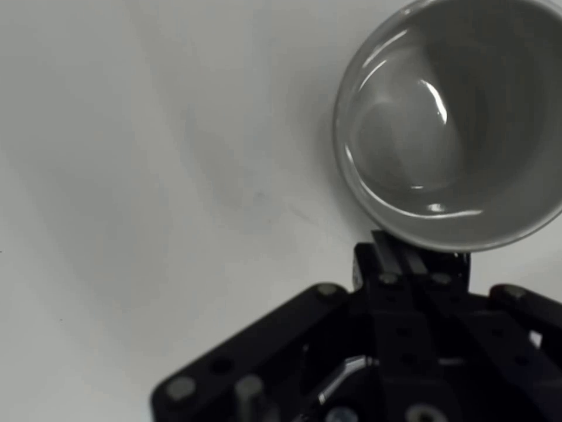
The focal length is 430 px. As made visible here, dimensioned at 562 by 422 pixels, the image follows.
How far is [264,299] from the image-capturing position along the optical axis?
10.13 inches

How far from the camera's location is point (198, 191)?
24.9cm

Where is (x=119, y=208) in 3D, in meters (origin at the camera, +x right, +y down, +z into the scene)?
(-0.094, -0.002, 0.259)

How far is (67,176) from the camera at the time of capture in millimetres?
260

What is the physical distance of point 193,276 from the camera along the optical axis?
0.856 feet

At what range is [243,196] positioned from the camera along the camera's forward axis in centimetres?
24.6

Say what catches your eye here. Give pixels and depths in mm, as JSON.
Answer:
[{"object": "mug", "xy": [470, 126], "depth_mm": 209}]

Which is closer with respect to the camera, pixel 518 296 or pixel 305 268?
pixel 518 296

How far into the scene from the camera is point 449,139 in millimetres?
215

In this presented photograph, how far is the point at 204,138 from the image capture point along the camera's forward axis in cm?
24.2

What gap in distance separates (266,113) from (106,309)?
0.16 m

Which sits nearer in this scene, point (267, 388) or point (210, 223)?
point (267, 388)

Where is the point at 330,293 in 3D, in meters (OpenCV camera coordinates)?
(0.014, 0.023, 0.118)

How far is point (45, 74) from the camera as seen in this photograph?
0.819 ft

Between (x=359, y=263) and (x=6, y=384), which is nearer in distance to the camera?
(x=359, y=263)

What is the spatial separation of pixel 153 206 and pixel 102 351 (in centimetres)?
10.3

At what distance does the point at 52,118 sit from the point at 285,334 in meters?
0.22

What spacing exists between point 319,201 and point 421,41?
9.6 cm
